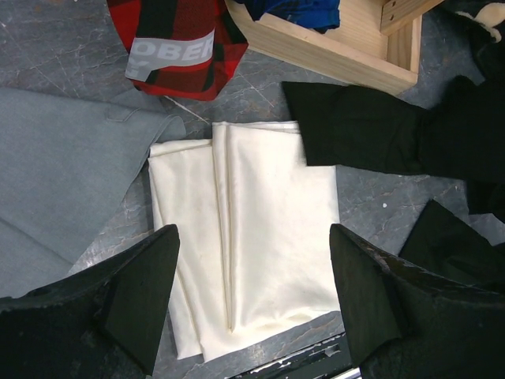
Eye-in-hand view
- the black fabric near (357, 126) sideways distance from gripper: 137 mm right.
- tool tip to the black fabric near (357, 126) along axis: 244 mm.
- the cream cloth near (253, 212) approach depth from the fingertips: 122 mm.
